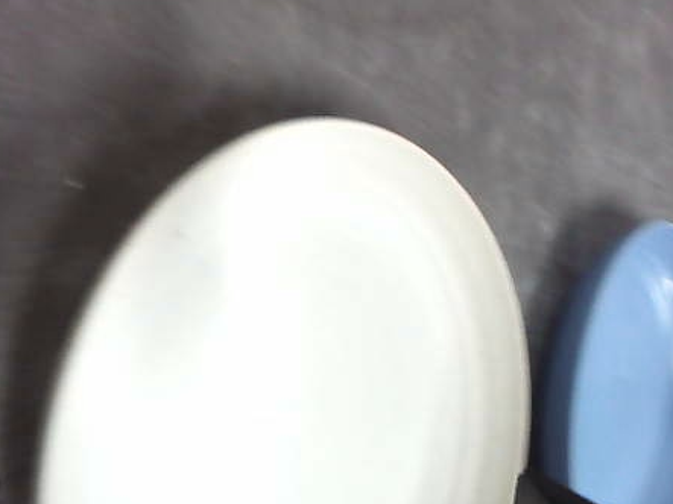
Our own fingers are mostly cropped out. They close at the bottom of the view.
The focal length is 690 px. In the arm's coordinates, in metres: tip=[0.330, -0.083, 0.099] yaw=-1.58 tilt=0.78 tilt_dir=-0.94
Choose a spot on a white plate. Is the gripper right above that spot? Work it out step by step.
White plate: pixel (284, 447)
Going straight down, the gripper lands at: (90, 458)
Offset right in the picture ≈ 0.071 m
Offset up in the picture ≈ -0.002 m
Picture right, in the arm's axes = (cos(yaw), sin(yaw)) = (cos(-1.58), sin(-1.58)) = (-0.009, -1.000)
Picture up, in the arm's axes = (-sin(yaw), cos(yaw)) = (1.000, -0.009)
Move = offset right × picture right + offset up × picture up = 0.071 × (-0.009, -1.000) + (-0.002) × (1.000, -0.009) = (-0.003, -0.071) m
New position = tip + move = (0.330, -0.083) + (-0.003, -0.071) = (0.327, -0.154) m
Distance to move = √((-0.003)² + (-0.071)²) = 0.071 m
Lined up (within 0.02 m)? 0.071 ≥ 0.02, so no
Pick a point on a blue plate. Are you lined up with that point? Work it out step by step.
Blue plate: pixel (632, 403)
Going straight down, the gripper lands at: (90, 458)
Offset right in the picture ≈ 0.335 m
Offset up in the picture ≈ 0.007 m
Picture right, in the arm's axes = (cos(yaw), sin(yaw)) = (cos(-1.58), sin(-1.58)) = (-0.009, -1.000)
Picture up, in the arm's axes = (-sin(yaw), cos(yaw)) = (1.000, -0.009)
Move = offset right × picture right + offset up × picture up = 0.335 × (-0.009, -1.000) + 0.007 × (1.000, -0.009) = (0.004, -0.335) m
New position = tip + move = (0.330, -0.083) + (0.004, -0.335) = (0.334, -0.418) m
Distance to move = √(0.004² + (-0.335)²) = 0.335 m
Lined up (within 0.02 m)? 0.335 ≥ 0.02, so no
